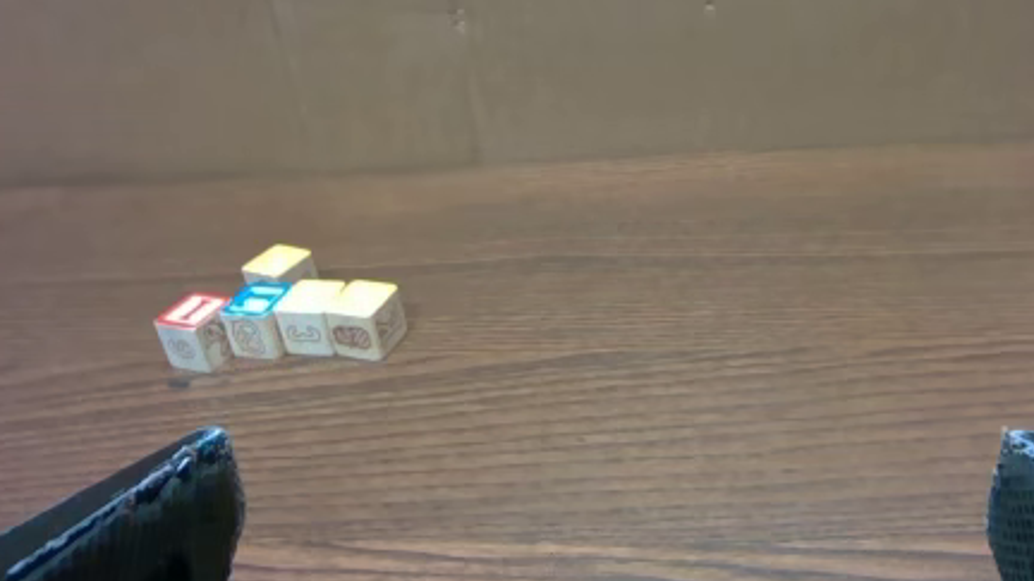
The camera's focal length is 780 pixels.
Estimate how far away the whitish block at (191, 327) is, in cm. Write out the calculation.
Physical span ~ 4.1 cm
Edge pixels: (190, 295), (194, 369)
Span in pixels = sqrt((194 - 190)**2 + (369 - 295)**2) = 74 px
Depth = focal length * physical span / span in pixels = 780 * 4.1 / 74 = 43.2 cm
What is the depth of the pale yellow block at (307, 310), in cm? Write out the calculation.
Physical span ~ 3.9 cm
Edge pixels: (301, 352), (312, 281)
Span in pixels = sqrt((312 - 301)**2 + (352 - 281)**2) = 72 px
Depth = focal length * physical span / span in pixels = 780 * 3.9 / 72 = 42.2 cm
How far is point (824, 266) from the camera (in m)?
0.464
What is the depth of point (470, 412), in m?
0.378
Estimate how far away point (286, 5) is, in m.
0.607
